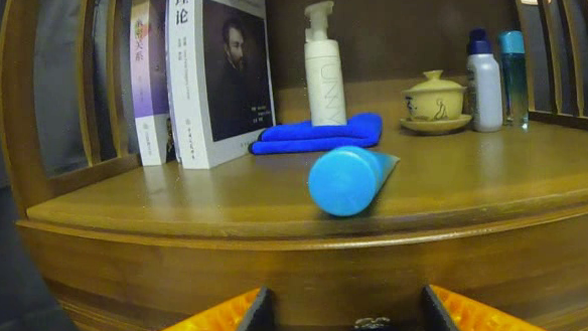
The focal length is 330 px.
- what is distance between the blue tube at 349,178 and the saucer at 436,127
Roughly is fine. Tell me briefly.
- roughly 25 centimeters
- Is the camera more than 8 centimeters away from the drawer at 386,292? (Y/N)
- Y
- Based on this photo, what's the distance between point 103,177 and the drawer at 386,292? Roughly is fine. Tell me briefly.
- 30 centimeters or so.
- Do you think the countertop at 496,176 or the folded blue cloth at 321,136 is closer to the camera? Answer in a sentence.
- The countertop is nearer.
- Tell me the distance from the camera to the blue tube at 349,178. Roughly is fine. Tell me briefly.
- About 14 centimeters.
